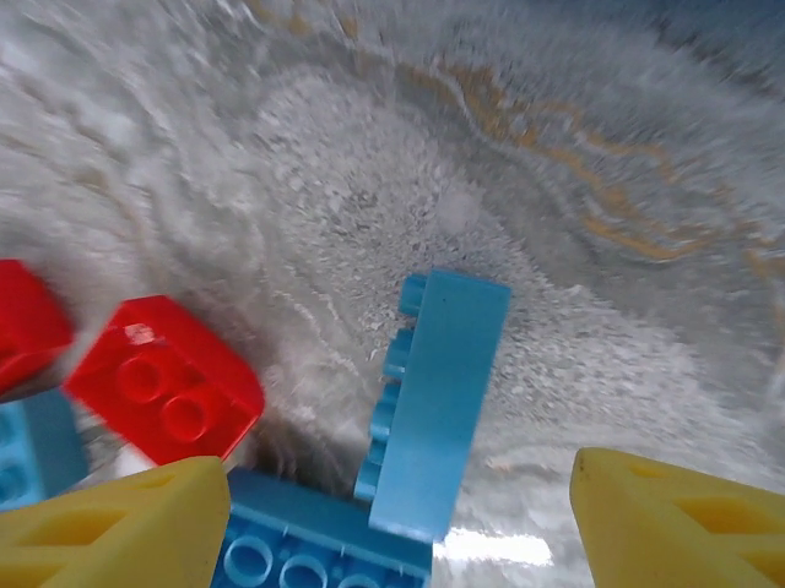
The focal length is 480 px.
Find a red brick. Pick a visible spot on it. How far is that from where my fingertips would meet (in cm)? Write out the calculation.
Where the fingertips would meet: pixel (399, 475), depth ≈ 9.3 cm
Red brick: pixel (166, 380), depth ≈ 12.8 cm
Forward = object depth − fingertip depth = 12.8 − 9.3 = 3.5 cm
Right of the fingertips ≈ -6.2 cm
Down from the fingertips ≈ -1.2 cm
Distance = √(forward² + right² + down²) = √(3.5² + (-6.2)² + (-1.2)²) = 7.2 cm
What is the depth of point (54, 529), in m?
0.068
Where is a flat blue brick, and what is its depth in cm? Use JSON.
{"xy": [307, 545], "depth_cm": 13.1}
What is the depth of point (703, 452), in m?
0.134
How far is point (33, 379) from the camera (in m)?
0.153
